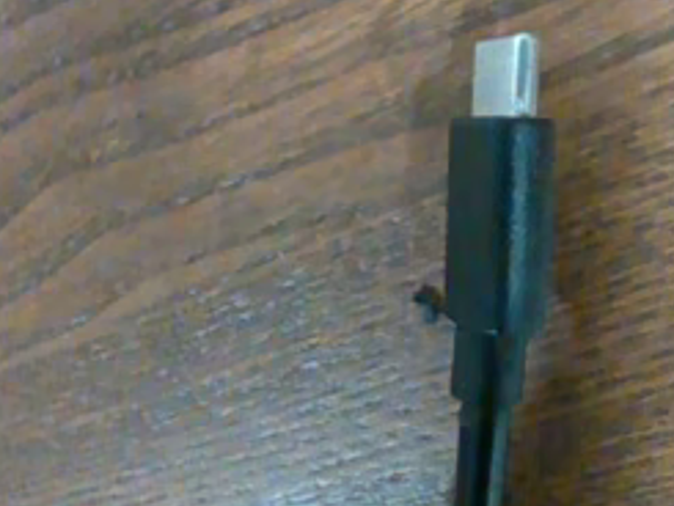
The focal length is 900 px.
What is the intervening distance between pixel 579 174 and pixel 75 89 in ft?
0.19

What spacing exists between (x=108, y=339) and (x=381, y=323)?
0.124 ft

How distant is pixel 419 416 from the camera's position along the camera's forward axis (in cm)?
9.7

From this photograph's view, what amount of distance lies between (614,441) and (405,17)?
47mm

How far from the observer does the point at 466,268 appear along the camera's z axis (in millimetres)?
79

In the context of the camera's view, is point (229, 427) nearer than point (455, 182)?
No

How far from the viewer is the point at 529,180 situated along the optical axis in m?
0.07

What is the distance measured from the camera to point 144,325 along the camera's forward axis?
4.42 inches

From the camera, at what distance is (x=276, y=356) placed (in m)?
0.10

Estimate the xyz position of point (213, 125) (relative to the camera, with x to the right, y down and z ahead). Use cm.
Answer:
(-1.3, -1.4, 10.0)

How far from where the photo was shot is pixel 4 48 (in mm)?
111

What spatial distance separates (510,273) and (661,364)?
0.02 metres

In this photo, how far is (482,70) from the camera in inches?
3.12

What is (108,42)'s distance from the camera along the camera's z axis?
10.4 cm

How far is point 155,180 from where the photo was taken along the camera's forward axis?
10.6 cm

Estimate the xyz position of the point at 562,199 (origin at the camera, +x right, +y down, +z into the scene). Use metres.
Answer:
(0.022, -0.005, 0.084)

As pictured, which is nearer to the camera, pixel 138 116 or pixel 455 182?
pixel 455 182

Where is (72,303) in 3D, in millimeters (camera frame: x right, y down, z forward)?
(-32, 6, 117)

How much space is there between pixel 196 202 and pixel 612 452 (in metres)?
0.05

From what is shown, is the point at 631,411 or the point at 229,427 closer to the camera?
the point at 631,411

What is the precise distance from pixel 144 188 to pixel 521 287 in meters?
0.05
